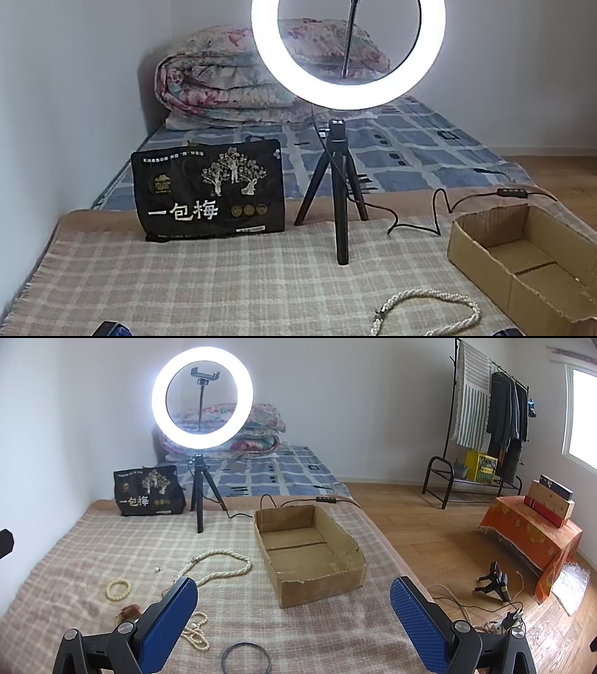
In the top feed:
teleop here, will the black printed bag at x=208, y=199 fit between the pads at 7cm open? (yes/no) no
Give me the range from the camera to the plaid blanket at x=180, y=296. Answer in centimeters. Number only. 52.4
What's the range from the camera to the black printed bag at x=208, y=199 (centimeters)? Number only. 64.1
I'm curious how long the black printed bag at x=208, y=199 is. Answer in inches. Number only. 9.2
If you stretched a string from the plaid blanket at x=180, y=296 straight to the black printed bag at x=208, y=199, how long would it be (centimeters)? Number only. 17.4
